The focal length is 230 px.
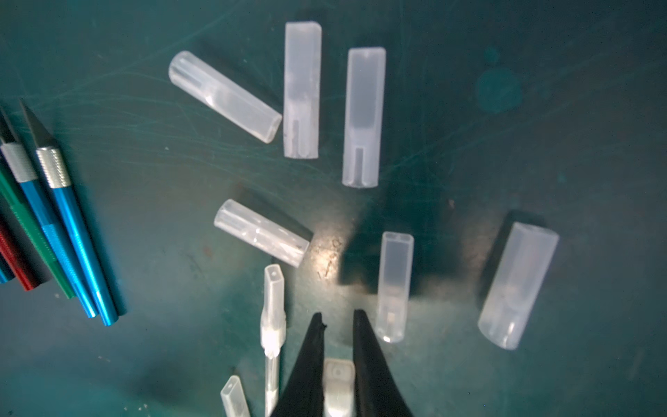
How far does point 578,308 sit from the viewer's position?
0.09 m

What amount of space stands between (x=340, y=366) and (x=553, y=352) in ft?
0.28

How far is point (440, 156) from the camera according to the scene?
8.1 cm

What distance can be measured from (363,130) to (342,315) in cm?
8.3

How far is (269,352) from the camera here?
12.6 centimetres

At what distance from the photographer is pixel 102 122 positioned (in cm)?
11.6

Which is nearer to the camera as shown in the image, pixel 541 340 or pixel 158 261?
pixel 541 340

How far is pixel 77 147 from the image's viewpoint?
12.6 cm

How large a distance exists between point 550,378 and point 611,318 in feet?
0.11

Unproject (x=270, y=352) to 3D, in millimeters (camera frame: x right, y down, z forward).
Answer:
(-34, 79, 126)

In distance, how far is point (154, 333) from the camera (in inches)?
6.40

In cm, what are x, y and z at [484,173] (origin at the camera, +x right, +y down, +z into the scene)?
(5.1, -0.7, 7.9)

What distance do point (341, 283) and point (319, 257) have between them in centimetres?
1.6

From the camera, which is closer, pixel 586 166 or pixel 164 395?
pixel 586 166

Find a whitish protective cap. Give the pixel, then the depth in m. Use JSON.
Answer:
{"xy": [338, 386], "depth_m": 0.074}

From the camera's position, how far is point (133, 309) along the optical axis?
0.16 metres

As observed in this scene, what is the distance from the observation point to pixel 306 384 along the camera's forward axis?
0.06 metres

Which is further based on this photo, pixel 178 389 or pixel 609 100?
pixel 178 389
